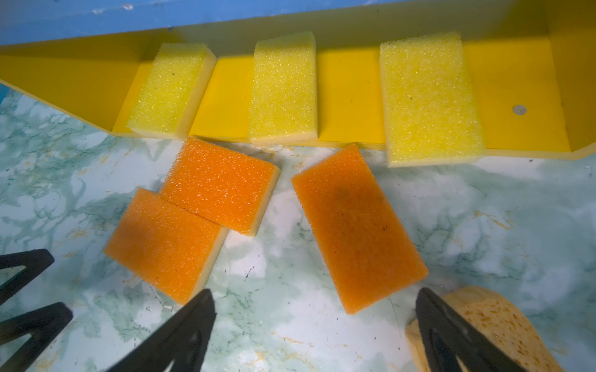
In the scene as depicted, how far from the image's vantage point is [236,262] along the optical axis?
20.7 cm

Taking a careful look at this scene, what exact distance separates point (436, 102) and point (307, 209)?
0.140m

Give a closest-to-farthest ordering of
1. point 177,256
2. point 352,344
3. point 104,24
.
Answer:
point 104,24, point 352,344, point 177,256

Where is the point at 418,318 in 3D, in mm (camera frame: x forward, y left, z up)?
(90, -48, -55)

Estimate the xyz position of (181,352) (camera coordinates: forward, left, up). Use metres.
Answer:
(0.080, 0.048, -0.061)

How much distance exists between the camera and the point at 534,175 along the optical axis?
177 mm

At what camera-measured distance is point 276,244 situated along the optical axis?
0.204 meters

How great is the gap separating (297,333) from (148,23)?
0.748 feet

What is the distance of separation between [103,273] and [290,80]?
11.26 inches

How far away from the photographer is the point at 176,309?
0.205 metres

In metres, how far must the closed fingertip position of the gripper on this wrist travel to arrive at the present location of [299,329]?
0.107

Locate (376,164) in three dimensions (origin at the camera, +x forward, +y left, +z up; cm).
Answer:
(20.7, -6.9, 1.7)

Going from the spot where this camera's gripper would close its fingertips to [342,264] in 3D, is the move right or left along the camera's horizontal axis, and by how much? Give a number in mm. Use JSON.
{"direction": "right", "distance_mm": 28}

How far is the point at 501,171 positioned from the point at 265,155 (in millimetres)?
223

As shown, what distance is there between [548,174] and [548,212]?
0.032 meters

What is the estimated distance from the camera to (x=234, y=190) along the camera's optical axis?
210mm

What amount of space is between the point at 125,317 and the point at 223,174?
168mm

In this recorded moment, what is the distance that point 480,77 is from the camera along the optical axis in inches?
7.82

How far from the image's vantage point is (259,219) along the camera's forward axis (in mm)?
210

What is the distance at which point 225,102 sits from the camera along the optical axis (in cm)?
25.4

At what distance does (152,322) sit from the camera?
206 mm

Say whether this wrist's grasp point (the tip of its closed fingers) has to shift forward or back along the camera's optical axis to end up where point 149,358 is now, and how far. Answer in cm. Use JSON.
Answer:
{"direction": "back", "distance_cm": 3.2}

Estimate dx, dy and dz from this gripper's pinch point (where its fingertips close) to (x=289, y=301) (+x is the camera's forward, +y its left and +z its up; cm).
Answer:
(9.1, 1.6, -4.8)

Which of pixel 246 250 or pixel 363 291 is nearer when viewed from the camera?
pixel 363 291

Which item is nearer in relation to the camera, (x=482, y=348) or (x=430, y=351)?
(x=482, y=348)

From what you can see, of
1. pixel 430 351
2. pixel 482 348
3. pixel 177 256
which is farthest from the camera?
pixel 177 256

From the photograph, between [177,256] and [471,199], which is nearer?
[471,199]
